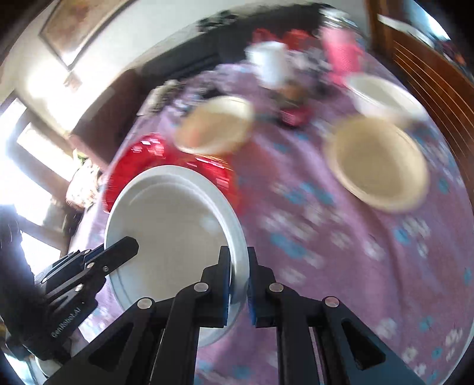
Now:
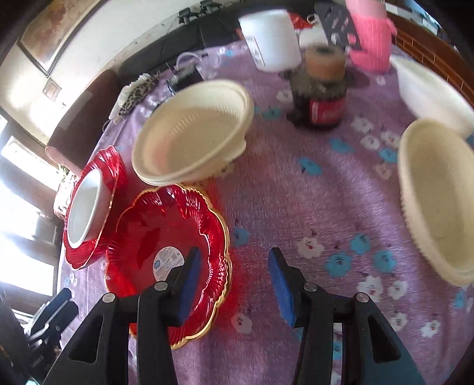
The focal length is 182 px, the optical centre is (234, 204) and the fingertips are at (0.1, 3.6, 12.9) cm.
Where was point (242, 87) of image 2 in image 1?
[249, 100]
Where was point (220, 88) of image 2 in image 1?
[234, 102]
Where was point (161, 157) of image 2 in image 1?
[194, 139]
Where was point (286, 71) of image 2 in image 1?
[274, 92]
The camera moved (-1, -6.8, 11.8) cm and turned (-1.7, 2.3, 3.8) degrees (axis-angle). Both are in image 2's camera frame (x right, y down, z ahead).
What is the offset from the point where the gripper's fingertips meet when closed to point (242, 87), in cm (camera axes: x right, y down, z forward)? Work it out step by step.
Same point in image 1: (249, 100)
Lens distortion: too large to triangulate
Estimated depth ~ 16.0 cm
Right of the camera ~ 0.9 cm
Down from the camera ~ -12.1 cm
From the fingertips = (right, down, depth) - fingertips = (0.9, -12.1, 16.0) - (0.1, 3.6, 12.9) = (0.8, -15.7, 3.1) cm
Between the fingers? no
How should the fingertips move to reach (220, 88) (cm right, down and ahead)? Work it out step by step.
Same point in image 1: (234, 102)
Lens distortion: too large to triangulate
Estimated depth ~ 18.2 cm
Right of the camera ~ -1.6 cm
Down from the camera ~ -13.6 cm
From the fingertips = (right, down, depth) - fingertips = (-1.6, -13.6, 18.2) - (0.1, 3.6, 12.9) = (-1.7, -17.2, 5.3) cm
Between the fingers? no
